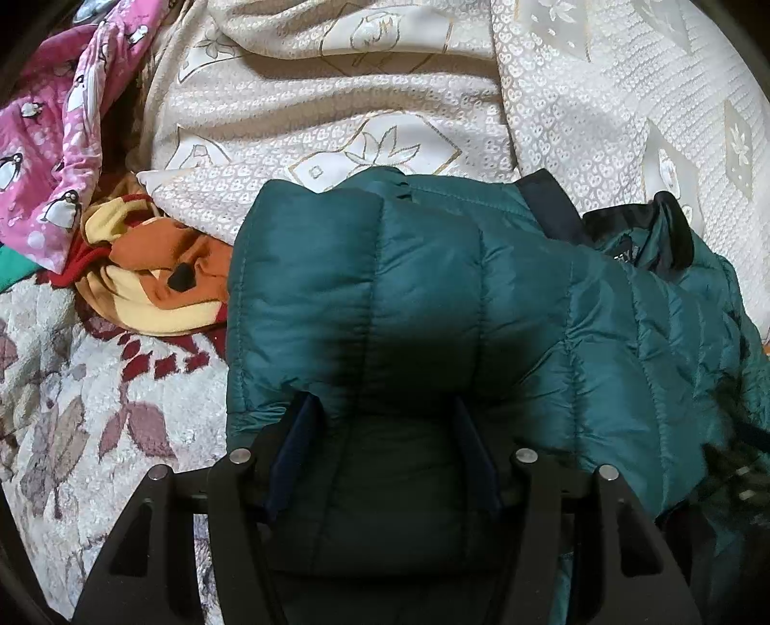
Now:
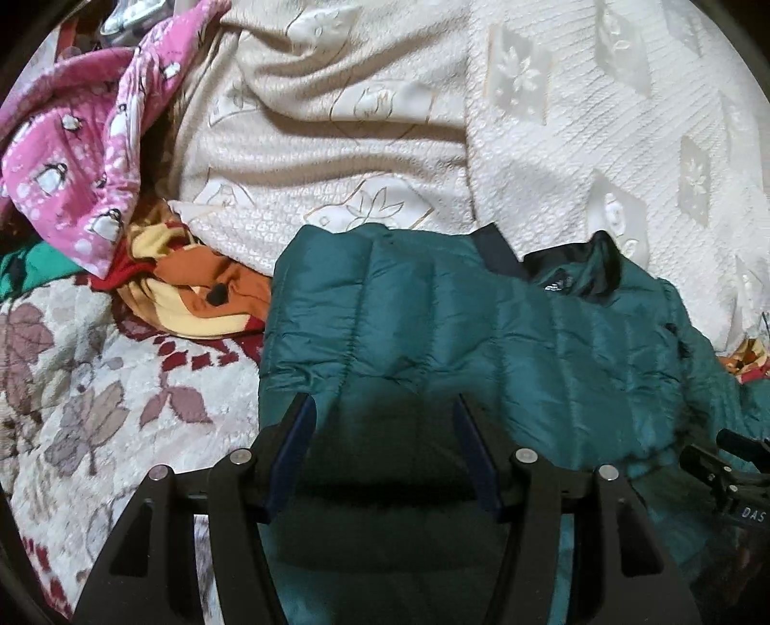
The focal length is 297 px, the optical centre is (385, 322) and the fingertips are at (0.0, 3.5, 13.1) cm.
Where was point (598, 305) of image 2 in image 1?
[672, 284]
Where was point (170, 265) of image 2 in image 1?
[126, 246]
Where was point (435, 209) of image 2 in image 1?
[462, 153]
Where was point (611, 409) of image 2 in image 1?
[692, 426]
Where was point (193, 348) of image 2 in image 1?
[159, 349]
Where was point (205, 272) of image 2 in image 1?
[165, 251]
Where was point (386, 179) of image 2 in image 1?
[396, 116]
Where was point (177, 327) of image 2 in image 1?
[138, 323]
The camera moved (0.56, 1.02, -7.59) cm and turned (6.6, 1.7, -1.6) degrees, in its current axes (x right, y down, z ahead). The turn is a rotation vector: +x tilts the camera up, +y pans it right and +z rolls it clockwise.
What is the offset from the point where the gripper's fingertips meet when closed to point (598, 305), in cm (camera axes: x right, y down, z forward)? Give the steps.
In image 1: (672, 284)
Lens distortion: too large to triangulate
Depth ≈ 22.2 cm
Right of the camera ≈ 19.7 cm
Down from the camera ≈ -1.6 cm
From the fingertips = (right, down, depth) - fingertips = (19.7, -1.6, 22.2) - (0.0, 3.5, 13.1) = (19.7, -5.1, 9.1) cm
Is that point where the fingertips would close? no
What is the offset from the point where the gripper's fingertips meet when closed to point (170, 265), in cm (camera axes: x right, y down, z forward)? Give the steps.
In image 1: (126, 246)
Lens distortion: too large to triangulate
Depth ≈ 24.3 cm
Right of the camera ≈ -22.1 cm
Down from the camera ≈ -5.9 cm
From the fingertips = (right, down, depth) - fingertips = (-22.1, -5.9, 24.3) - (0.0, 3.5, 13.1) = (-22.1, -9.4, 11.2) cm
Is that point where the fingertips would close? no
